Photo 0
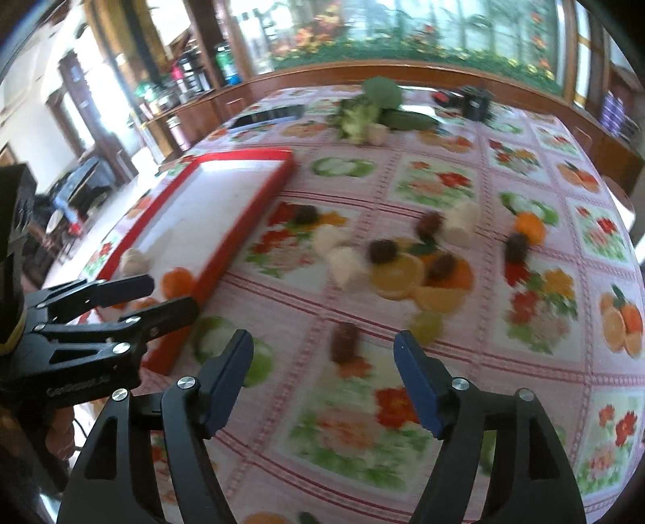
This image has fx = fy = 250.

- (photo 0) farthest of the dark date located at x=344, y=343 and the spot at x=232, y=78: spot at x=232, y=78
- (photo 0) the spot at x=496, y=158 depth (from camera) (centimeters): 25.9
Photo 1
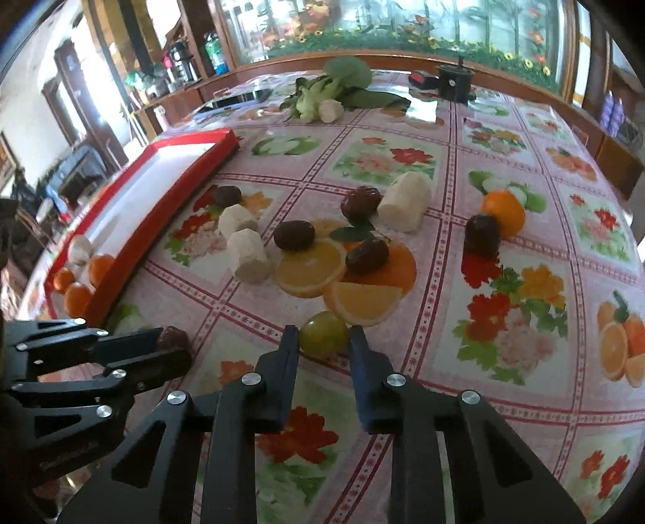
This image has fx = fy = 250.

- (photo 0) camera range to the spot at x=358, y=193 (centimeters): 25.6
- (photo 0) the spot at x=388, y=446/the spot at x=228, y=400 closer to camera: spot at x=228, y=400
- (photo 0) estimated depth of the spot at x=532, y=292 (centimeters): 15.4
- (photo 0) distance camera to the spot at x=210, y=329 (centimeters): 19.7
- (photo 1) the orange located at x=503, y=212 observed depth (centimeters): 12.9
